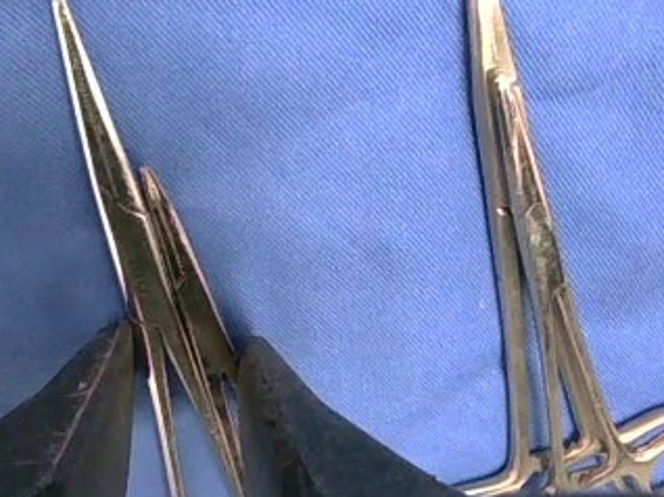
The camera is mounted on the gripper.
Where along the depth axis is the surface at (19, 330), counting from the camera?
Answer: ~0.134 m
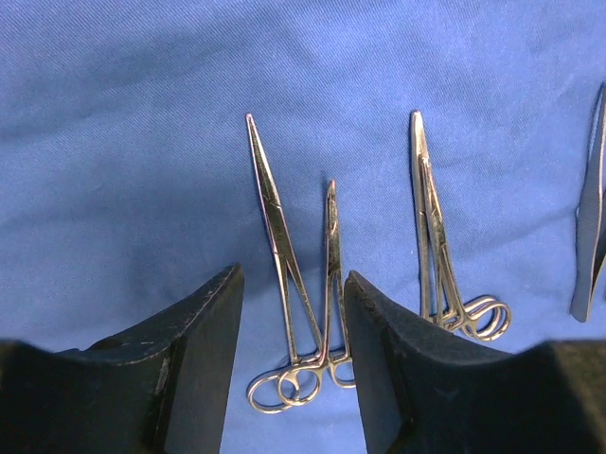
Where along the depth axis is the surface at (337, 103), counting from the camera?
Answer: ~0.129 m
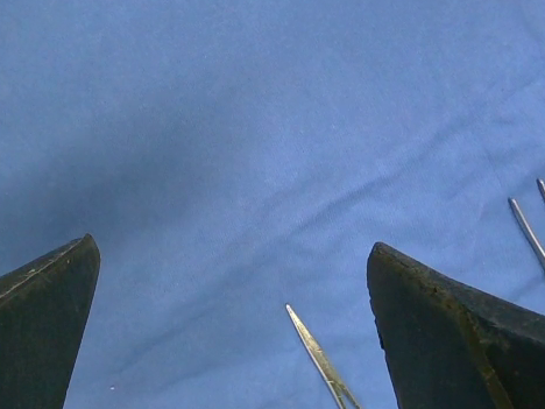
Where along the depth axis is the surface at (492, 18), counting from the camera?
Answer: ~0.243 m
